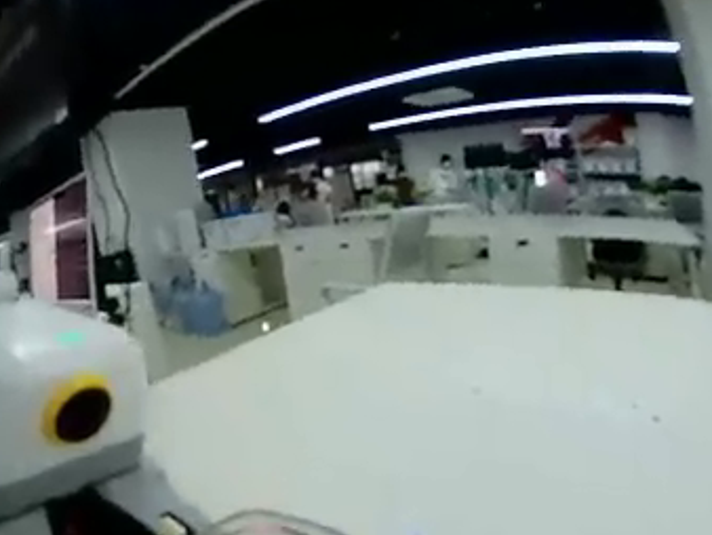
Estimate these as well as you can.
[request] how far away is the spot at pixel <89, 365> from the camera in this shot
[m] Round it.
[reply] 0.11 m
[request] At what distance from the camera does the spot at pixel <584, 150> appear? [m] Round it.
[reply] 4.38 m
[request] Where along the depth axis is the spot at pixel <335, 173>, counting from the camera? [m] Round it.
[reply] 5.27 m
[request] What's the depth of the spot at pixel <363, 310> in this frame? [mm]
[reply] 972 mm
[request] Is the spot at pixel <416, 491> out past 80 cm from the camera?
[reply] no
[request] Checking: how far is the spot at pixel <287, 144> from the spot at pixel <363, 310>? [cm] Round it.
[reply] 495 cm
